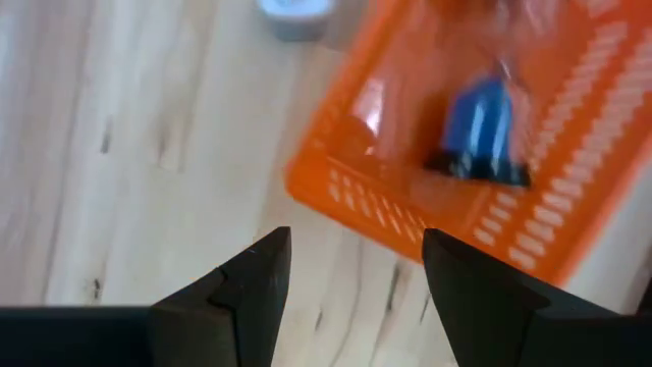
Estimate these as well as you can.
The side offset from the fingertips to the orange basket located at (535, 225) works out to 8.0 cm to the right.
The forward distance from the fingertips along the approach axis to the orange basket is 3.2 cm.
